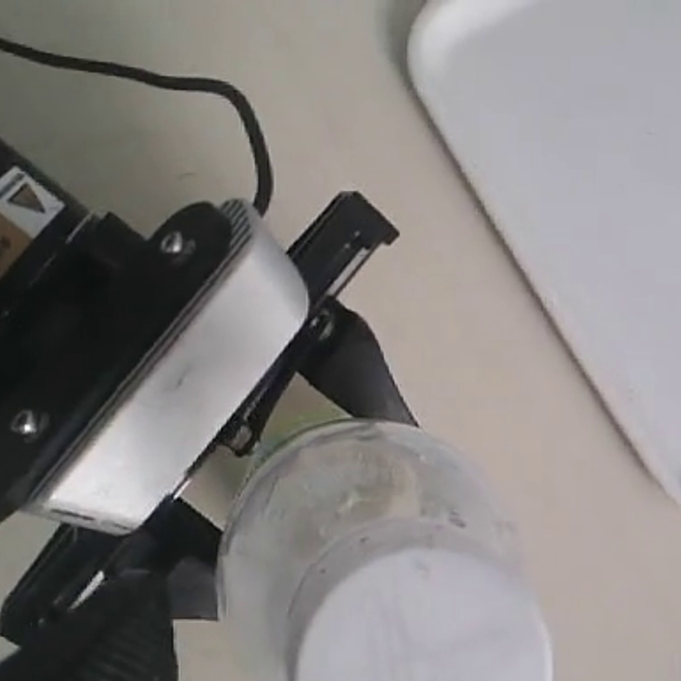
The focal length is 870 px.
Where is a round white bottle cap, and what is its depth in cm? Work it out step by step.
Position in the image: (421, 664)
Opposite edges: (290, 672), (550, 672)
Span in the image = 550 - 290 = 260 px
Physical span ~ 4.1 cm
Distance = focal length * physical span / span in the image = 870 * 4.1 / 260 = 13.7 cm
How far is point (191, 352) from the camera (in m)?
0.183
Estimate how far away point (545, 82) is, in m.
0.397
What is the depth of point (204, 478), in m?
0.345
